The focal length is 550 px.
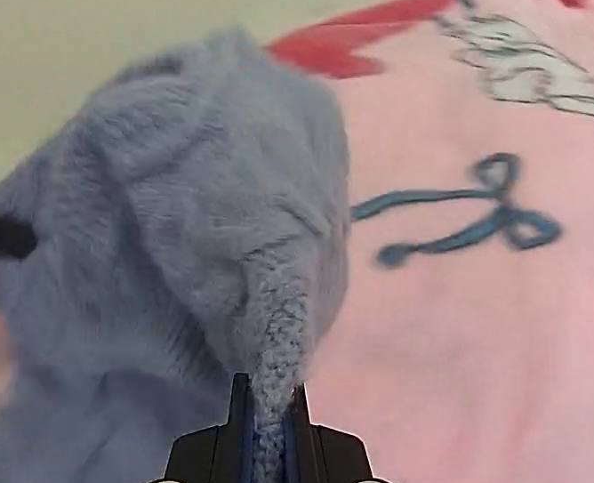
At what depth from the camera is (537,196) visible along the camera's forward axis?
0.436 meters

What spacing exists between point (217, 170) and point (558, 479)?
0.241 meters

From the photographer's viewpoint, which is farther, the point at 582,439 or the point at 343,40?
the point at 343,40

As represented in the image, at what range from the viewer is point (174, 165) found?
0.539ft

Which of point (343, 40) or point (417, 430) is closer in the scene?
point (417, 430)

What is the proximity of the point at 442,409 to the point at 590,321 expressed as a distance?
127 millimetres

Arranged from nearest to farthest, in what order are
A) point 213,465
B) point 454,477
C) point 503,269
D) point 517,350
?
point 213,465 < point 454,477 < point 517,350 < point 503,269

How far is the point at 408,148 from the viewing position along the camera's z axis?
0.514 meters

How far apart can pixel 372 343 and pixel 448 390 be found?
2.31 inches

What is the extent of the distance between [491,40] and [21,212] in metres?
0.672

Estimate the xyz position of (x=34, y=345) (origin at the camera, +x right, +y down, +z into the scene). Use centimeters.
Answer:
(-13.5, 5.4, 25.5)

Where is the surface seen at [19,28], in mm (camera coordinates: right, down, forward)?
(-379, -300, 643)

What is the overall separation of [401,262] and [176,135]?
10.11 inches

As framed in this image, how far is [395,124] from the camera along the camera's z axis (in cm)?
55.1

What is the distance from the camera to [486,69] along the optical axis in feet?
2.090

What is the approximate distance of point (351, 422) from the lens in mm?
299

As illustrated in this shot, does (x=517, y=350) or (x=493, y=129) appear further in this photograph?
(x=493, y=129)

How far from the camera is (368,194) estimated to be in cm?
46.4

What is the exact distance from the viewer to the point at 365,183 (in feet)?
1.564

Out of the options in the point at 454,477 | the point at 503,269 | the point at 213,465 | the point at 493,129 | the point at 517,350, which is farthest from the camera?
the point at 493,129

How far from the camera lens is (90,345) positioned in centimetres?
23.4

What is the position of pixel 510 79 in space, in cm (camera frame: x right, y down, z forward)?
(26.3, -19.8, 61.1)

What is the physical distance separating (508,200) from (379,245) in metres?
0.125
